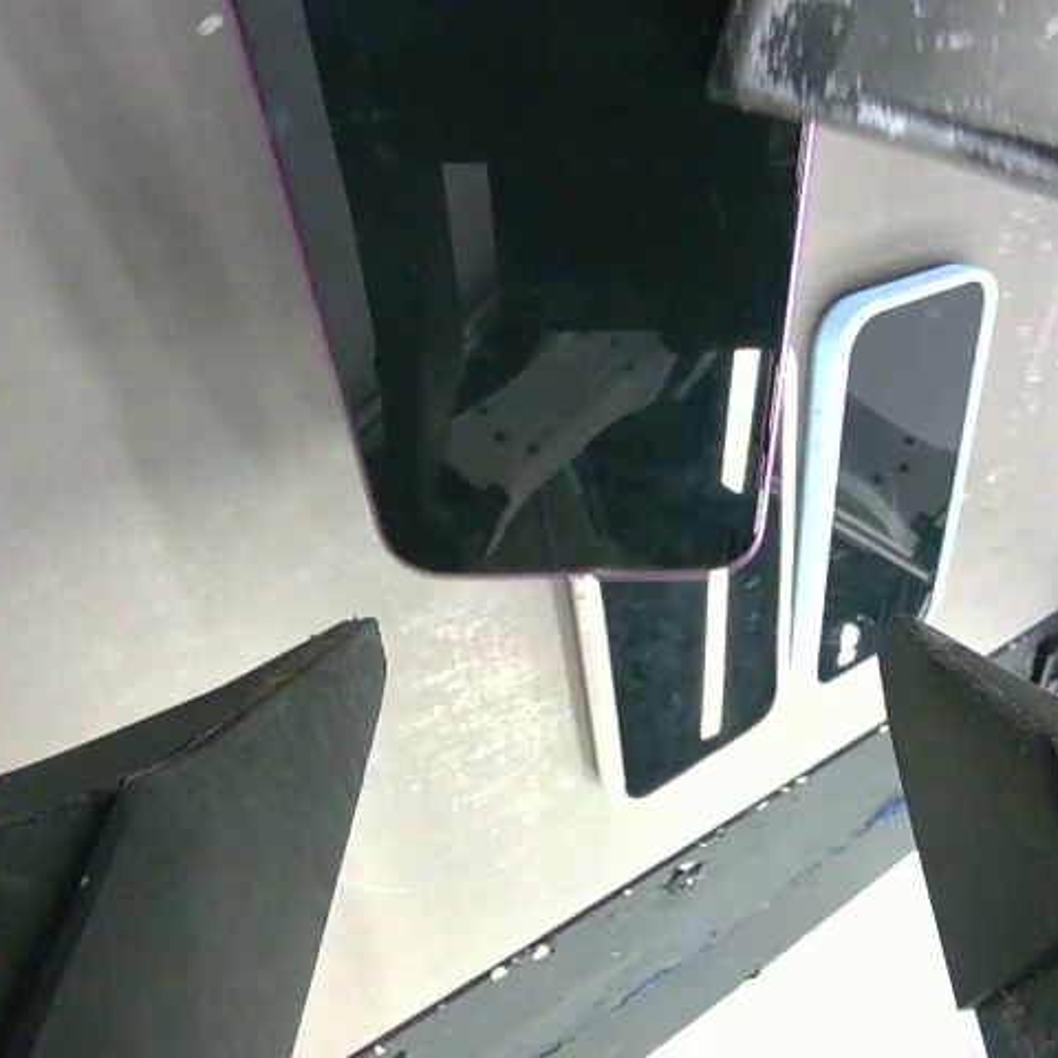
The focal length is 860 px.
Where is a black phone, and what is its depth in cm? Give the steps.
Pixel: (549, 236)
Edge pixels: (314, 286), (790, 286)
Apparent span = 790 - 314 = 476 px
True span ≈ 6.7 cm
Distance from the camera = focal length · true span / apparent span = 860 · 6.7 / 476 = 12.1 cm
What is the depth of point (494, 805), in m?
0.264
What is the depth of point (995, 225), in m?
0.292
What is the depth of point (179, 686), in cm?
18.6
